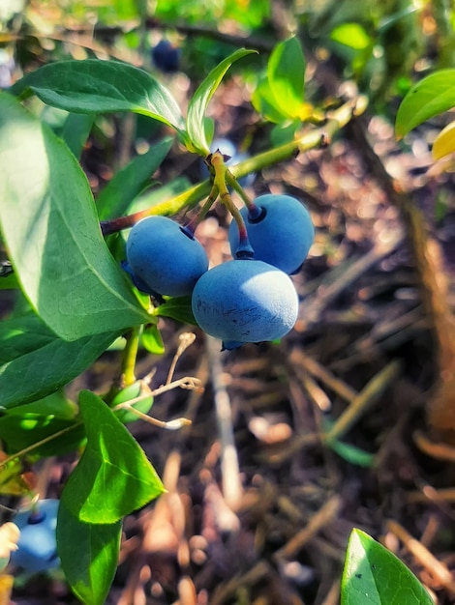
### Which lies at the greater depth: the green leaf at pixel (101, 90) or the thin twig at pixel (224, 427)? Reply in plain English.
Ranking the green leaf at pixel (101, 90) and the thin twig at pixel (224, 427) by depth, the farther comes out as the thin twig.

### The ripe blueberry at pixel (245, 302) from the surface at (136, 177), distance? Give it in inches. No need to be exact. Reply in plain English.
Going straight from the ripe blueberry at pixel (245, 302) to the surface at (136, 177) covers 2 inches.

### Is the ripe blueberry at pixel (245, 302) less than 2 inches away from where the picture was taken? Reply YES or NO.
NO

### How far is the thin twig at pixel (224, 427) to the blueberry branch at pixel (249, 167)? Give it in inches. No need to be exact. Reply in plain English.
The segment joining the thin twig at pixel (224, 427) and the blueberry branch at pixel (249, 167) has a length of 4 inches.

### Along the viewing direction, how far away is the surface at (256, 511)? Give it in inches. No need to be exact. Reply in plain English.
The surface at (256, 511) sits 8 inches from the camera.

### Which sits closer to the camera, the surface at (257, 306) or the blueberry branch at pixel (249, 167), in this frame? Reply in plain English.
When the surface at (257, 306) and the blueberry branch at pixel (249, 167) are compared by distance to the camera, the closer is the surface at (257, 306).

